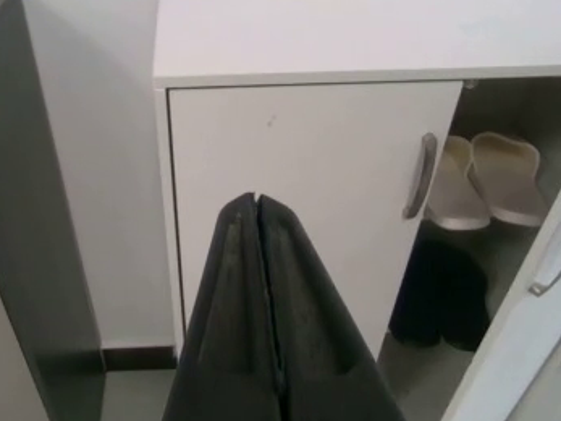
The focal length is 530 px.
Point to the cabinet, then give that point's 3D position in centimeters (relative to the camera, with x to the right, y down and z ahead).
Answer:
[377, 26], at (7.7, -14.9, 46.1)

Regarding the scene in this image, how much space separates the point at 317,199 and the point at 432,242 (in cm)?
34.5

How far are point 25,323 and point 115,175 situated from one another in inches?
9.41

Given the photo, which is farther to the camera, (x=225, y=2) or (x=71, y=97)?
(x=71, y=97)

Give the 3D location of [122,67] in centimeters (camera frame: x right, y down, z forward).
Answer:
(-18.1, -16.3, 60.4)

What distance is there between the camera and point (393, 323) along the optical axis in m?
0.67

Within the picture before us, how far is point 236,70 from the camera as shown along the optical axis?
378mm

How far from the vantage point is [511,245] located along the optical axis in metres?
0.72

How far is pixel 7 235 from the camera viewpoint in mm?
473

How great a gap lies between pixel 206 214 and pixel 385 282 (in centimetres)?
19.7

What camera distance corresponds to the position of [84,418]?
0.75 meters

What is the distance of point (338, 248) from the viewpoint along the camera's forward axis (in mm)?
497

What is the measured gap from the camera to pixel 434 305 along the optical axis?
0.69 m

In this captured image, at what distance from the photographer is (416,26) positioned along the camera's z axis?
1.530 feet

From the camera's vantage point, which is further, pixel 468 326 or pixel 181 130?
pixel 468 326

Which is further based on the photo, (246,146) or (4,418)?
(4,418)

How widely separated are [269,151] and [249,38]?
0.301 ft

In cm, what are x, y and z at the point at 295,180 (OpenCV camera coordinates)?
(1.0, -2.4, 44.1)
